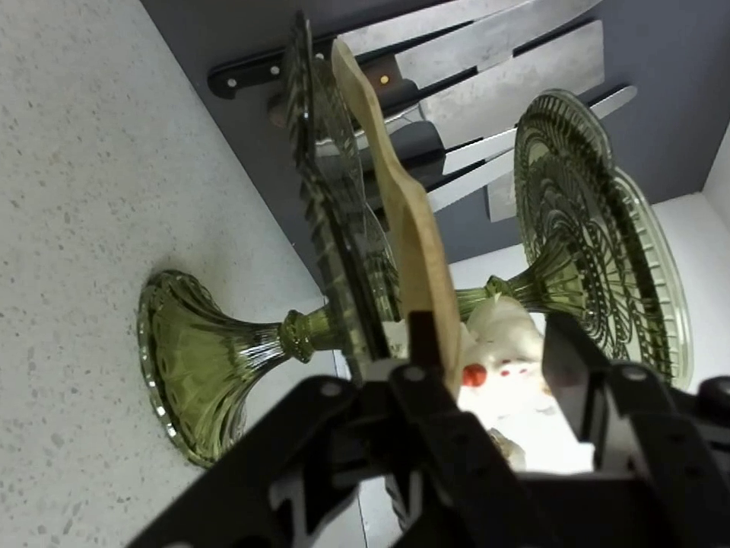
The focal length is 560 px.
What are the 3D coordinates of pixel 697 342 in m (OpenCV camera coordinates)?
(0.390, 0.080, 0.641)

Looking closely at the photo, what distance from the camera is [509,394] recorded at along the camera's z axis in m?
0.21

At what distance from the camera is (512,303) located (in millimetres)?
235

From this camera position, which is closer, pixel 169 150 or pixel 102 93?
pixel 102 93

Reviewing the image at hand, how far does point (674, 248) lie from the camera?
2.309ft

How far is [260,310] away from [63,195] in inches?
9.77

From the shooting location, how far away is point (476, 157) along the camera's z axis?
0.59 m

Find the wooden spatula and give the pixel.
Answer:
[417, 237]

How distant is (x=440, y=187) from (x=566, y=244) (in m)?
0.32

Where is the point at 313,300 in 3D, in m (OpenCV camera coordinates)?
(-0.066, 0.034, 0.725)

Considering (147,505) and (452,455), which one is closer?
(452,455)

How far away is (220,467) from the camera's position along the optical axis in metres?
0.10

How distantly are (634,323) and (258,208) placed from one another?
0.41 m

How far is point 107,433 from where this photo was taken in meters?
0.23

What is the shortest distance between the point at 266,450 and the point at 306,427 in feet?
0.04

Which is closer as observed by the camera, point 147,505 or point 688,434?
point 688,434

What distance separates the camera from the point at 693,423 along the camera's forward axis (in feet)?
0.32

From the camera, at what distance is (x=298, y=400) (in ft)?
0.40
